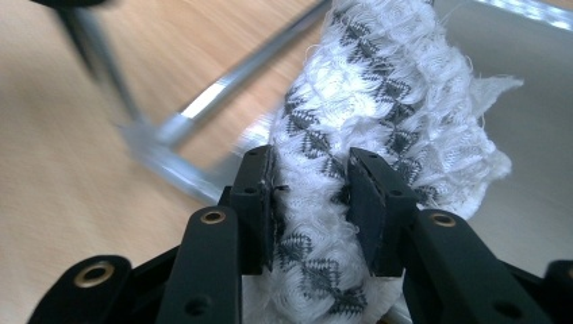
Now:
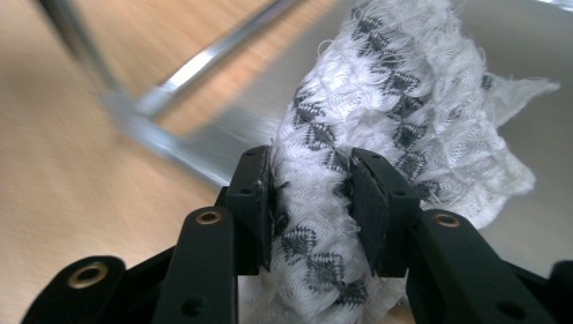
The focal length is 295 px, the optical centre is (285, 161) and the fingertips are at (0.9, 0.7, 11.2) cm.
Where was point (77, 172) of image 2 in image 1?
[99, 203]
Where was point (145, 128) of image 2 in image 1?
[165, 159]
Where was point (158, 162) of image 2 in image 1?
[179, 195]
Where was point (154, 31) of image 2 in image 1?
[175, 49]
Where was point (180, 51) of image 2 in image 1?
[203, 72]
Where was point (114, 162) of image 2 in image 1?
[134, 195]
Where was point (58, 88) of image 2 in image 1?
[77, 109]
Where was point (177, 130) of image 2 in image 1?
[200, 159]
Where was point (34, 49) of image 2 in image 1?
[49, 66]
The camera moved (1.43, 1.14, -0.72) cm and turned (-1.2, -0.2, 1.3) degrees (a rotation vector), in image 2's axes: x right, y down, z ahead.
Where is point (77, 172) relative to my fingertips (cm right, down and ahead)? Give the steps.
Same point in image 1: (99, 203)
Lens distortion: small
Corrected for the turn = (99, 203) rotated by (1.2, 0.2, -1.3) degrees = (102, 201)
Shift in y = 201 - 172 = 29 px
Pixels from centre = 201 - 161 = 40 px
Depth = (focal length × move down - pixels from centre × move ahead) / shift = (295 × 1.14 - 40 × (-0.72)) / 29 = (336.3 - (-28.8)) / 29 = 365.1 / 29 = 12.6 cm
Right of the camera = (x - centre x) × depth / focal length = (77 - 285) × 12.6 / 295 = -8.9 cm
Down from the camera = (y - centre y) × depth / focal length = (172 - 161) × 12.6 / 295 = 0.5 cm
Offset = (right, down, depth) - fingertips = (-8.9, 0.5, 12.6) - (0.9, 0.7, 11.2) = (-9.8, -0.2, 1.4) cm
Between the fingers? no
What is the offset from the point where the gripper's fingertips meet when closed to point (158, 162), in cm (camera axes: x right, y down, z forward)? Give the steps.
Same point in image 1: (179, 195)
Lens distortion: small
Corrected for the turn = (179, 195) rotated by (1.2, 0.2, -1.3) degrees = (181, 191)
Shift in y = 191 - 162 = 29 px
Pixels from centre = 191 - 161 = 30 px
Depth = (focal length × move down - pixels from centre × move ahead) / shift = (295 × 1.14 - 30 × (-0.72)) / 29 = (336.3 - (-21.6)) / 29 = 357.9 / 29 = 12.3 cm
Right of the camera = (x - centre x) × depth / focal length = (158 - 285) × 12.3 / 295 = -5.3 cm
Down from the camera = (y - centre y) × depth / focal length = (162 - 161) × 12.3 / 295 = 0.0 cm
Offset = (right, down, depth) - fingertips = (-5.3, 0.0, 12.3) - (0.9, 0.7, 11.2) = (-6.2, -0.7, 1.1) cm
Between the fingers? no
